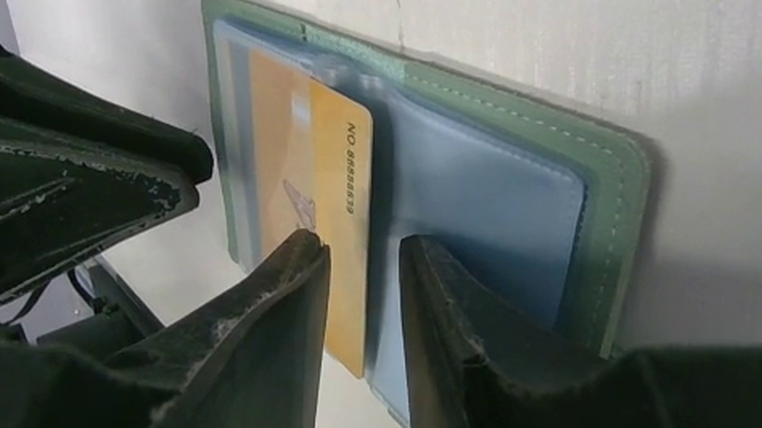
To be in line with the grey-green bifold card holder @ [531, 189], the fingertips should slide 33 mm to the right.
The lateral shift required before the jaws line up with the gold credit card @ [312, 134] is 14 mm to the left.
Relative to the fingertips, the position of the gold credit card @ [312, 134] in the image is higher.
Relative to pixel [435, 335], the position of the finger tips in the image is higher.
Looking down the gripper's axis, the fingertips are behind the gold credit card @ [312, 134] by 33 mm.
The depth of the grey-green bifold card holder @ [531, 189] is 123 mm.
